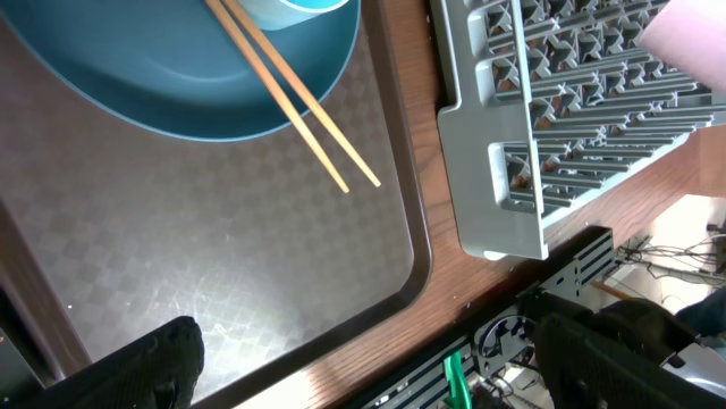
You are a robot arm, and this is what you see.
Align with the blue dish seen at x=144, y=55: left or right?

Left.

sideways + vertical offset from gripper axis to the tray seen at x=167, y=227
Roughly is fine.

14 centimeters left and 6 centimeters down.

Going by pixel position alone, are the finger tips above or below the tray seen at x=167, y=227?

Below.

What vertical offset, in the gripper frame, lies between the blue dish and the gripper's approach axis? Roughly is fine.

6 centimeters up.

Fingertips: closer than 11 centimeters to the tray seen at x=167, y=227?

No.

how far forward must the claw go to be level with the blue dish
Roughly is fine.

18 centimeters.

